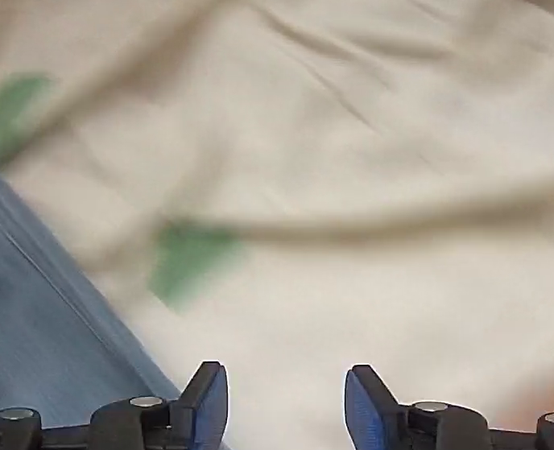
### Along the viewing direction, how far away is the spot at pixel (334, 55)?
a) 179 mm b) 454 mm c) 285 mm
c) 285 mm

### What's the range from the camera to the spot at pixel (399, 435)?
a) 104 mm b) 190 mm
a) 104 mm

### Along the viewing direction, how far away is the spot at pixel (547, 328)?
a) 206 mm b) 131 mm
a) 206 mm

